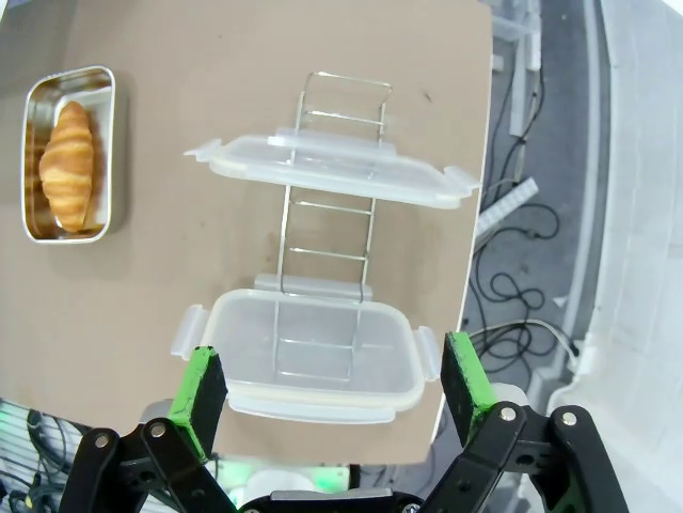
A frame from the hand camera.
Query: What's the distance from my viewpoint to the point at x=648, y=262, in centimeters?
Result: The depth is 107.6 cm.
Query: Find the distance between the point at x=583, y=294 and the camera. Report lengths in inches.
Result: Roughly 56.1 in from the viewpoint.
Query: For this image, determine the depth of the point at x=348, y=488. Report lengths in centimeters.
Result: It's 63.5 cm away.
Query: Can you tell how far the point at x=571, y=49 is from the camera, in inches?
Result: Roughly 49.0 in.
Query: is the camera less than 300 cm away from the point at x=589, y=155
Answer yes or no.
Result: Yes.
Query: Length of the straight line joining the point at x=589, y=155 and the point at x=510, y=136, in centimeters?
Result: Looks like 40.1 cm.
